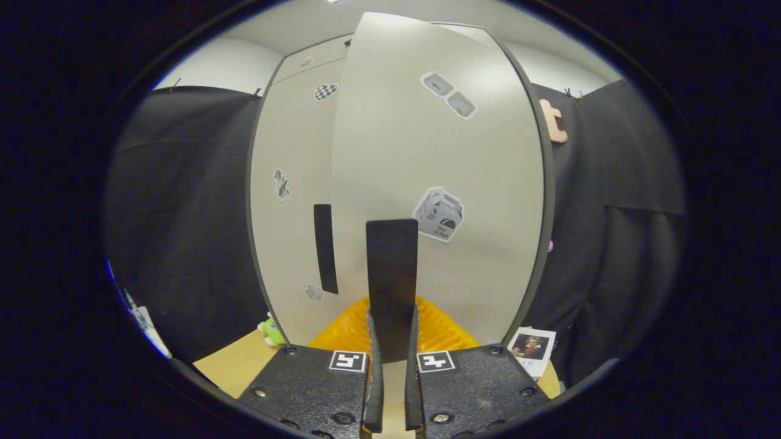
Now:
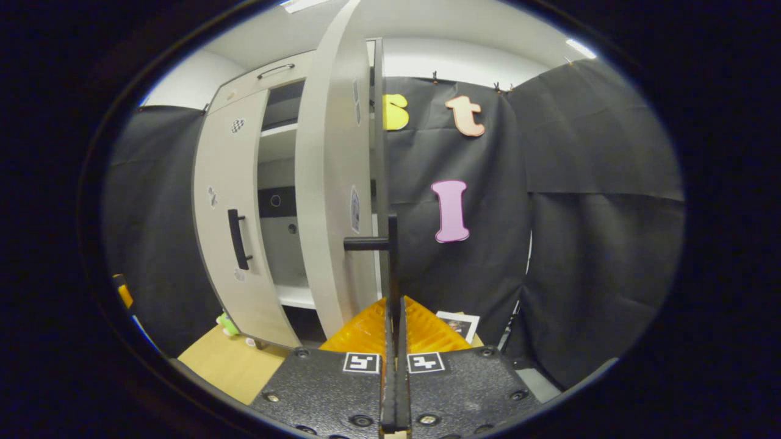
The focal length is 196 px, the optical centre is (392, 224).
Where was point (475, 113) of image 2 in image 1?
[557, 118]
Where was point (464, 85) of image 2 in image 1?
[541, 88]
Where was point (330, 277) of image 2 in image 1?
moved
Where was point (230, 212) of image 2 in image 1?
[319, 208]
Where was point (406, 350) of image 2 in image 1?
on the gripper
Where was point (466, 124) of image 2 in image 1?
[552, 129]
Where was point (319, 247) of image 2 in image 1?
moved
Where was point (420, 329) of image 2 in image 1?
on the gripper
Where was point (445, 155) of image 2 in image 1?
hidden
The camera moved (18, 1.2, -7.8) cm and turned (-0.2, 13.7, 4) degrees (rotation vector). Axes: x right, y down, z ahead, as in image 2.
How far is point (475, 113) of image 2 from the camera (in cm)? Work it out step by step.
Same point in image 1: (557, 118)
Lens distortion: too large to triangulate
Estimated depth ≈ 80.6 cm
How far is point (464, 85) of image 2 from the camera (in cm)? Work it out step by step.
Same point in image 1: (541, 88)
Lens distortion: too large to triangulate
Estimated depth ≈ 78.4 cm
